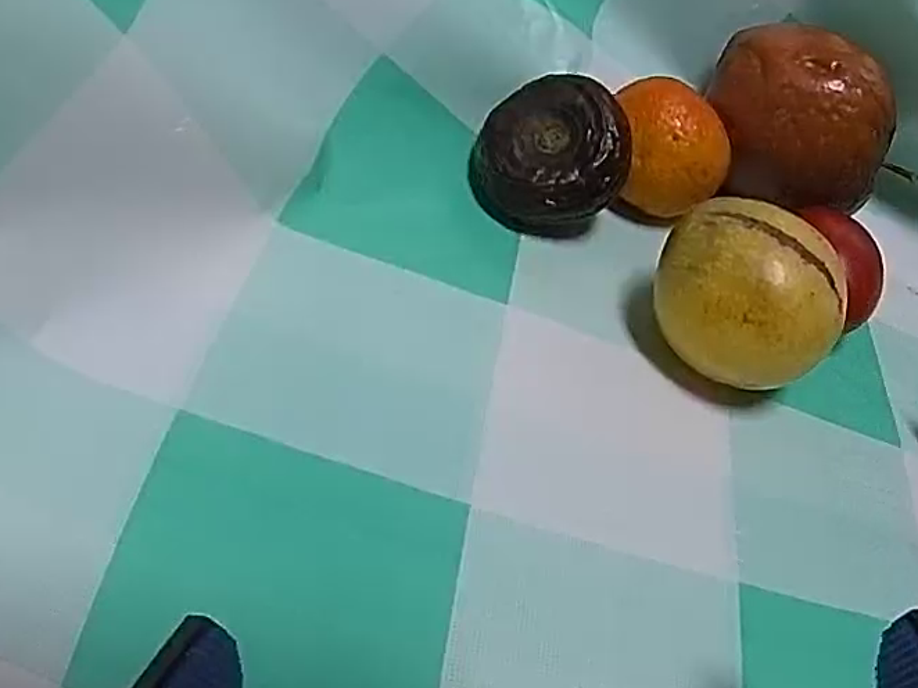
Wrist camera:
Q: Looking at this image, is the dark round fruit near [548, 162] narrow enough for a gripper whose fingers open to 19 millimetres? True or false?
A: false
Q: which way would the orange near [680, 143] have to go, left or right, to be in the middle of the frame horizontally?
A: left
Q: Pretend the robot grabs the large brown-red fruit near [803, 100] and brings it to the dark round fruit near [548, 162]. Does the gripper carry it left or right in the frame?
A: left
